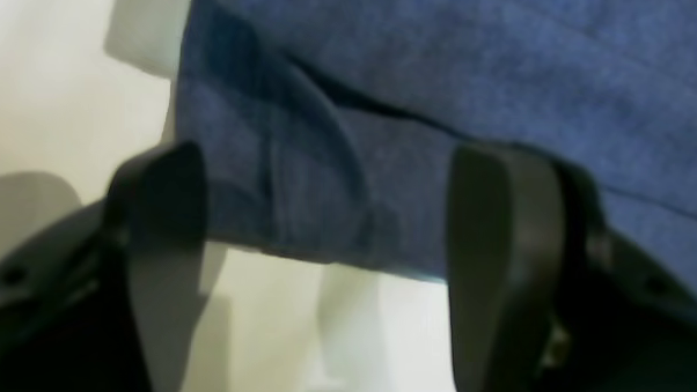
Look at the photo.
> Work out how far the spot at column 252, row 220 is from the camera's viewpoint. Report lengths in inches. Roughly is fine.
Depth: 6 inches.
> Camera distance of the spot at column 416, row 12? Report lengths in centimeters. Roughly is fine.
Depth: 16 centimeters.
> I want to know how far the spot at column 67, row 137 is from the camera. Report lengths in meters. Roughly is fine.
I'd estimate 0.15 meters.
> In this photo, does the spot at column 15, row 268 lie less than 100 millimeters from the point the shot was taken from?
Yes.
